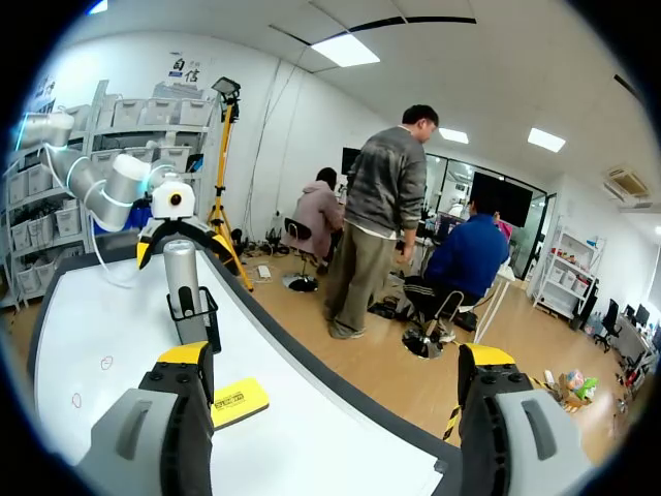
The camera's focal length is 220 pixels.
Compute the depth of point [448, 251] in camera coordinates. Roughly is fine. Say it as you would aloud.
Four feet
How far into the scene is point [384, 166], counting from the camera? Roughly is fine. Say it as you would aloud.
Four feet
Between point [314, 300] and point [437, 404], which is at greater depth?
Point [314, 300]
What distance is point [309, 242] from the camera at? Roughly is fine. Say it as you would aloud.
Six feet
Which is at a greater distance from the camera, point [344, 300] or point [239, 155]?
Point [239, 155]
